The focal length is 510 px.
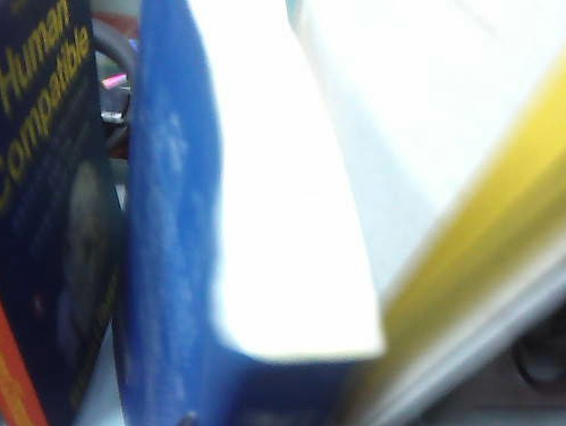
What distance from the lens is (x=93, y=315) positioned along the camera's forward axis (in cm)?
27.0

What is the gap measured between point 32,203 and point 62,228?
3.5cm

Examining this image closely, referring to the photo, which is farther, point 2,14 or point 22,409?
point 22,409

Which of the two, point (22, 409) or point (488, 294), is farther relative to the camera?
point (22, 409)

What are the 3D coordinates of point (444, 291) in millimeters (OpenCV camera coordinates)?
(41, 20, 131)

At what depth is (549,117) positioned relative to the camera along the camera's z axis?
10.5 centimetres

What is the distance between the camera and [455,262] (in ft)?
0.41

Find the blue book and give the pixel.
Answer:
(175,297)

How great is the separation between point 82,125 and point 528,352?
22.8cm

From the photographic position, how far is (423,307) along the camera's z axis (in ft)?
0.45

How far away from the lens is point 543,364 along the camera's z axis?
9.99 inches

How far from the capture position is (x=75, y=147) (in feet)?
0.71

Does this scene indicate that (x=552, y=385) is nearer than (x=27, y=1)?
No

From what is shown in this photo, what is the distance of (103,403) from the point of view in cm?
27.7

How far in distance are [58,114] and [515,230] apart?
6.39 inches

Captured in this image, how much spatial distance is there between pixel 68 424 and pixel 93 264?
8.0 cm

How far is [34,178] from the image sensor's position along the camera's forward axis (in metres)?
0.18

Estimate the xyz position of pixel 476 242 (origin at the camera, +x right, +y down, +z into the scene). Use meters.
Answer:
(0.046, 0.007, 0.121)
